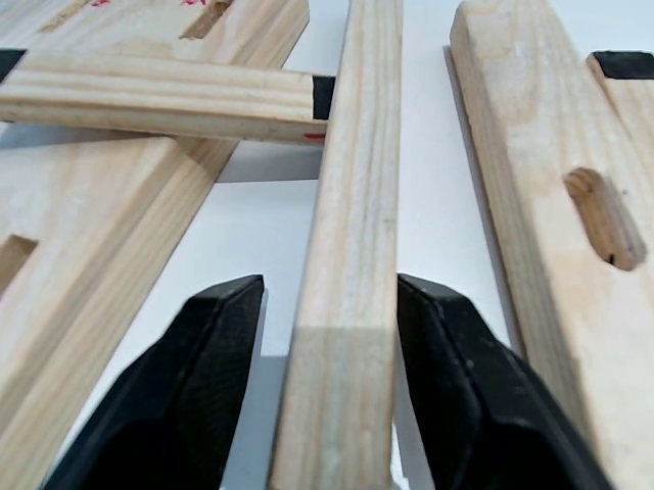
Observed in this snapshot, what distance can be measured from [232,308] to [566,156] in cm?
10.2

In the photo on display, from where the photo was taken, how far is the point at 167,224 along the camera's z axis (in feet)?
0.374

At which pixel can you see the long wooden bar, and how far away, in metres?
(364, 154), 0.099 metres

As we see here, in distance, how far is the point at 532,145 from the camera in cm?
9.3

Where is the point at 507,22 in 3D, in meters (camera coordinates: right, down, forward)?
(0.071, -0.095, 0.121)

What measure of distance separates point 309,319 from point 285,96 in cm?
8.2

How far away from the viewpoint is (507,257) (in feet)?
0.307

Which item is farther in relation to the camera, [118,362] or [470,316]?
[118,362]

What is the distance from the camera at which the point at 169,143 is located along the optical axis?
0.363 ft

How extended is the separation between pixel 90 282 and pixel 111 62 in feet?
0.264

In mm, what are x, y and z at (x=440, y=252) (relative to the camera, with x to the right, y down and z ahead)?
(39, -4, 106)

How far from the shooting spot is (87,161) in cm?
10.9

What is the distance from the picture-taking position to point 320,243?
3.31 inches

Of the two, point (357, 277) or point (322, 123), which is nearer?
point (357, 277)

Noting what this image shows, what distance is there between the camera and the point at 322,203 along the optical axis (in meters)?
0.090

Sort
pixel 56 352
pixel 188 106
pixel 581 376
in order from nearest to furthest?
pixel 581 376
pixel 56 352
pixel 188 106

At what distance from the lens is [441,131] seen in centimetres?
13.2

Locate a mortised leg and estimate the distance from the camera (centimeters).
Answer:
(532, 174), 8.8 centimeters

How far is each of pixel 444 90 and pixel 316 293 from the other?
123 mm
